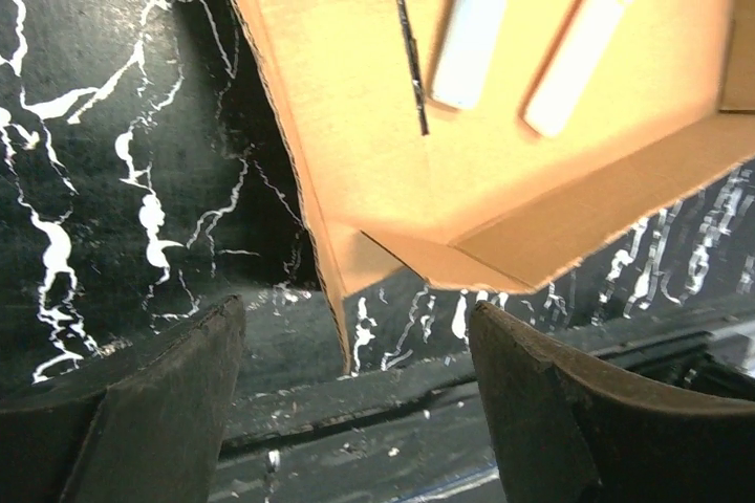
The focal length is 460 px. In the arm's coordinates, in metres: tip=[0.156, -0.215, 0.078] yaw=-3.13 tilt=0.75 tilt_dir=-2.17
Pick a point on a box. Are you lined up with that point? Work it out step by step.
Box: at (479, 203)
Going straight down, the gripper lands at: (288, 259)
Gap right in the picture ≈ 0.107 m
Gap up in the picture ≈ 0.018 m
Picture right, in the arm's axes = (cos(yaw), sin(yaw)) = (cos(-3.13), sin(-3.13)) = (-1.000, -0.012)
Picture up, in the arm's axes = (-sin(yaw), cos(yaw)) = (0.012, -1.000)
Move = gap right × picture right + gap up × picture up = 0.107 × (-1.000, -0.012) + 0.018 × (0.012, -1.000) = (-0.107, -0.019) m
Goal = tip + move = (0.156, -0.215) + (-0.107, -0.019) = (0.049, -0.234) m
Distance to move = √((-0.107)² + (-0.019)²) = 0.109 m
Lined up (within 0.02 m)? 0.109 ≥ 0.02, so no
